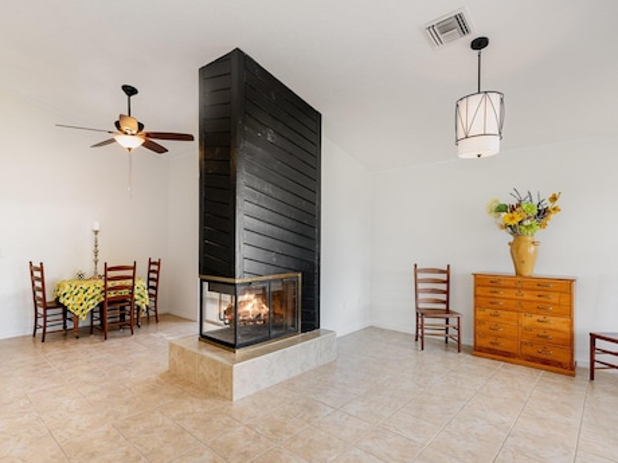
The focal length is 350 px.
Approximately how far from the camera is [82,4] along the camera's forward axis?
2.60m

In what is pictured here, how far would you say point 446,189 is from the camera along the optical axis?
5158mm

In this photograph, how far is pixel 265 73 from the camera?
11.0ft

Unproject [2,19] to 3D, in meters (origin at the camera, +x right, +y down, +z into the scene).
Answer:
(-2.81, -1.94, 2.86)

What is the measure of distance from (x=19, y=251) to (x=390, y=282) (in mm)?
5429

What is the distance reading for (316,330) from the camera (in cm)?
398

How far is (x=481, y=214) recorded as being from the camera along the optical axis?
4883mm

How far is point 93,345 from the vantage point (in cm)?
402

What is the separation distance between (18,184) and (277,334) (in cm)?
416

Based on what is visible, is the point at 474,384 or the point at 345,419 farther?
the point at 474,384

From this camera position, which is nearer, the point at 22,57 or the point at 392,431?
the point at 392,431

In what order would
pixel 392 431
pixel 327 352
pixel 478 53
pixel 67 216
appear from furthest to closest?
pixel 67 216, pixel 327 352, pixel 478 53, pixel 392 431

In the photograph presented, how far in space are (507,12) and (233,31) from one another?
77.2 inches

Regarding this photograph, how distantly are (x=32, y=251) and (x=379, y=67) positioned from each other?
16.4 feet

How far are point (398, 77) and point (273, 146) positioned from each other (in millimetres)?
1305

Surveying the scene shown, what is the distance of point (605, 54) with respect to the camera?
116 inches

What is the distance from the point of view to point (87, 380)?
2988mm

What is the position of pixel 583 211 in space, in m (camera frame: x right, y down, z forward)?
(2.98, -0.21, 4.29)

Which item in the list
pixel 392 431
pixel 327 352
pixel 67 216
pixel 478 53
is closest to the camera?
pixel 392 431

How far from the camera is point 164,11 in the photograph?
263 cm

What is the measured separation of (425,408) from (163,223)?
16.7 ft

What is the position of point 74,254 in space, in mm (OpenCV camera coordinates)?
(-3621, 354, 4874)

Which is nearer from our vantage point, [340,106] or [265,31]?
[265,31]
